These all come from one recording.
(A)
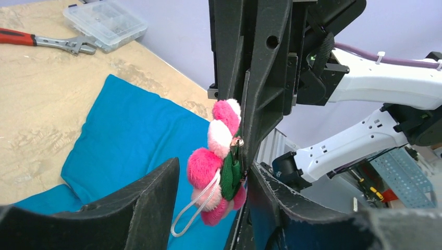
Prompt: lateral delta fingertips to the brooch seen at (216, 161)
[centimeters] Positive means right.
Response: 0.4

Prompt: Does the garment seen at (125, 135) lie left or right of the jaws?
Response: left

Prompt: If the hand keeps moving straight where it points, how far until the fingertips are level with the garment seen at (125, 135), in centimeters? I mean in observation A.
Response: 22.7

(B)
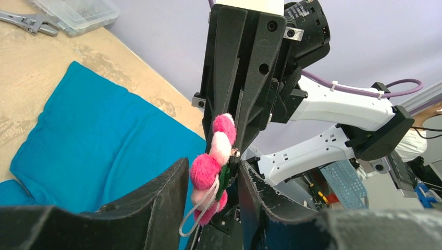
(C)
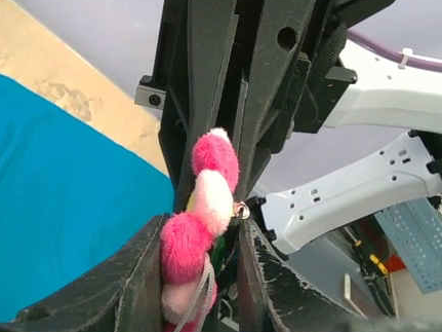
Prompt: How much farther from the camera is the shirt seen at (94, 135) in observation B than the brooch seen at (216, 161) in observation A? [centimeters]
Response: 34.6

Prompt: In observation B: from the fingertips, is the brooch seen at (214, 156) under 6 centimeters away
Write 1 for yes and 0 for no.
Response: 1

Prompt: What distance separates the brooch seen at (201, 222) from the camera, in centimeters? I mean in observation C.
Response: 12.3

